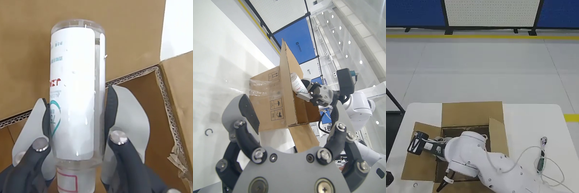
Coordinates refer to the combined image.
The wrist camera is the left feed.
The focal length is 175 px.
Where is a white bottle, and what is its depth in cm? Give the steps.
Location: (76, 64)
Edge pixels: (49, 116), (104, 117)
Size in the image = √((104 - 49)² + (117 - 116)²) = 55 px
Real size ≈ 3.3 cm
Depth = focal length × real size / size in the image = 175 × 3.3 / 55 = 10.5 cm
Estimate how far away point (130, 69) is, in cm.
19.5
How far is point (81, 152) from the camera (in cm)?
10.1
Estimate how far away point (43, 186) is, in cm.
8.4
